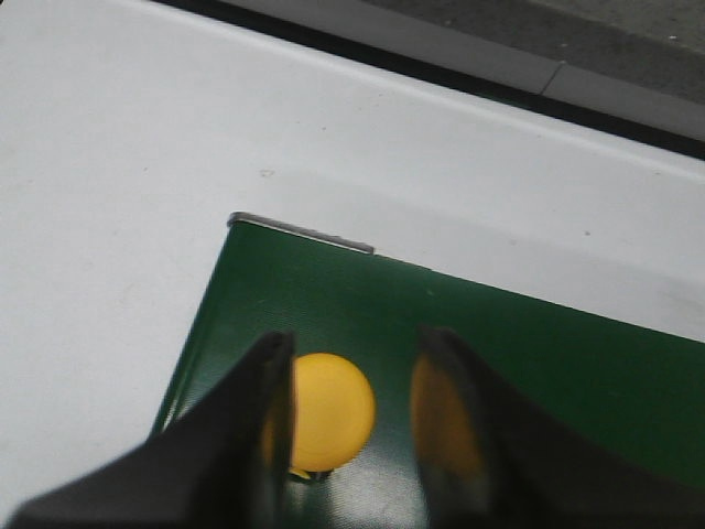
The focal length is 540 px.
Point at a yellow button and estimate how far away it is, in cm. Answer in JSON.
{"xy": [328, 411], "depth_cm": 18.8}
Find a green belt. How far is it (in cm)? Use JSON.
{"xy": [529, 353], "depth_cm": 27.1}
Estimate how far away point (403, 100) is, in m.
0.41
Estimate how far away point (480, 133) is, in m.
0.41
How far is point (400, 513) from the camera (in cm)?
23.7
